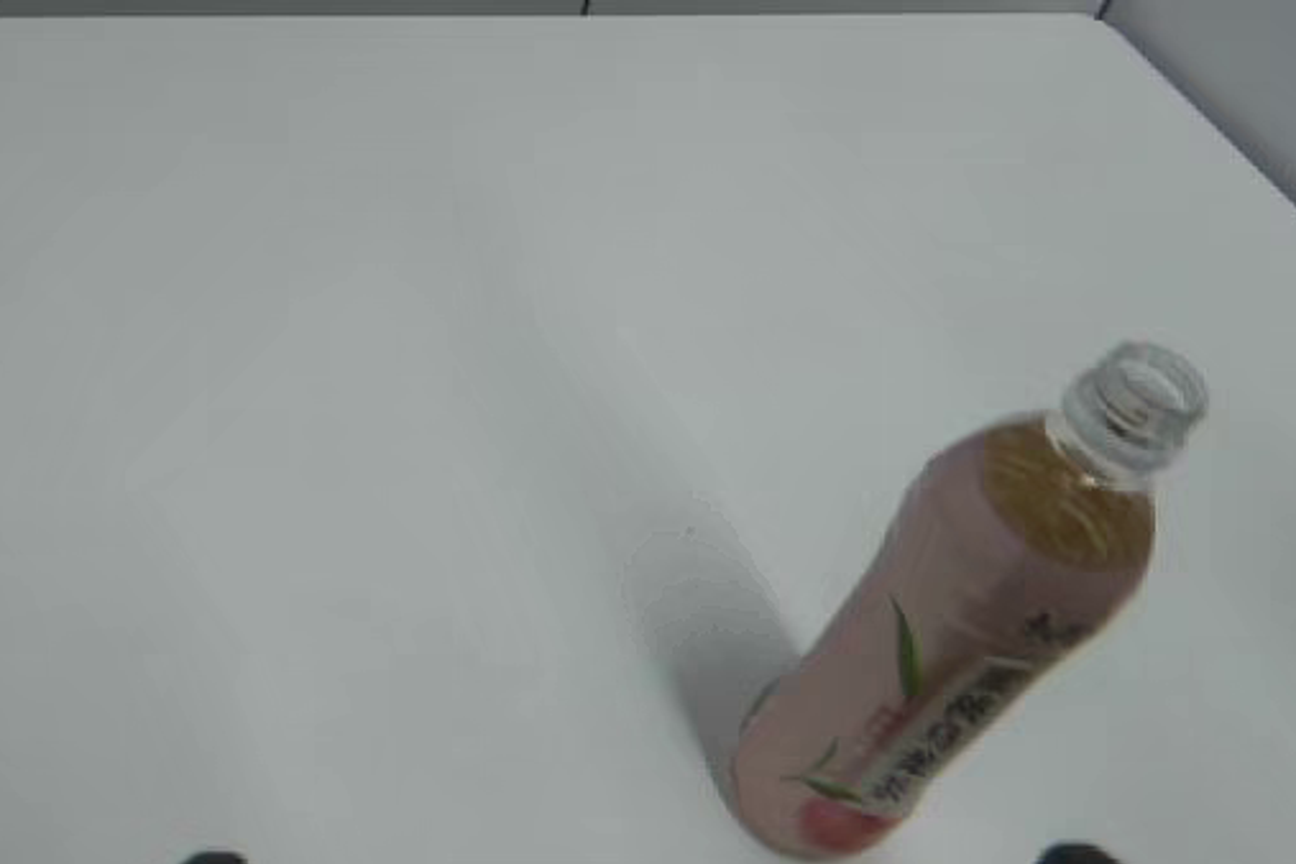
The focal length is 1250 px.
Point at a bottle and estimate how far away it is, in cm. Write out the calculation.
Pixel: (1016, 548)
Edges: (895, 523), (1041, 669)
Span in the image = √((1041 − 895)² + (669 − 523)²) = 206 px
Actual span ≈ 5.4 cm
Depth = focal length × actual span ÷ span in the image = 1250 × 5.4 ÷ 206 = 32.8 cm
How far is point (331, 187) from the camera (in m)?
0.587
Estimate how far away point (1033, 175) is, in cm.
74.7
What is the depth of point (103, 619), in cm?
42.5
